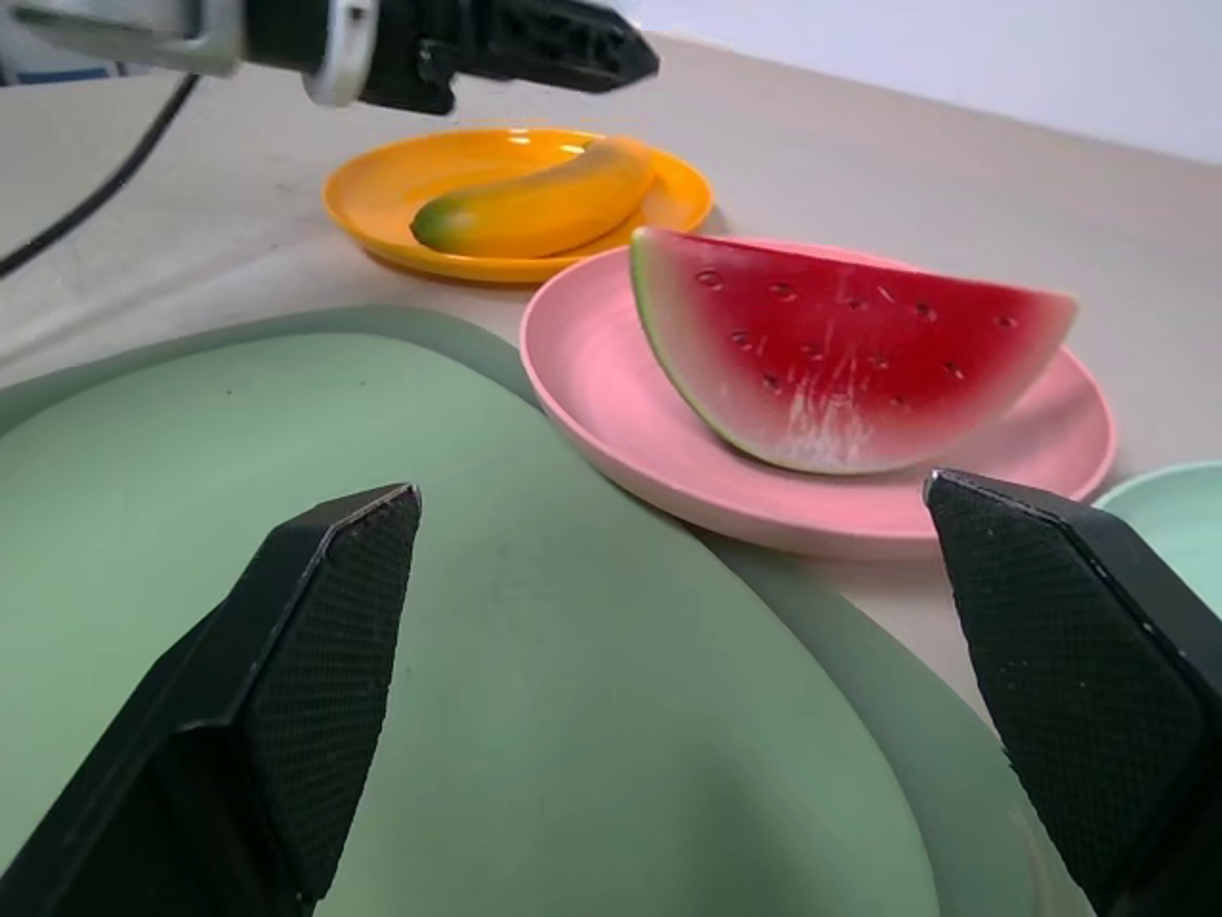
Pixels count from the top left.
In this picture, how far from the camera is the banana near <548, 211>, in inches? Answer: Looks like 13.7 inches.
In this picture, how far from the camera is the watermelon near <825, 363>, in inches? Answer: Looks like 9.2 inches.
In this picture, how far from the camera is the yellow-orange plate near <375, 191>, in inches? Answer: Looks like 16.3 inches.
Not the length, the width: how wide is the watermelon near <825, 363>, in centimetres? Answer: It measures about 6.6 centimetres.
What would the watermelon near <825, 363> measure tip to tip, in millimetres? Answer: 114 millimetres.
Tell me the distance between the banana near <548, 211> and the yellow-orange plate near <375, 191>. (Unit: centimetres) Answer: That's roughly 12.5 centimetres.
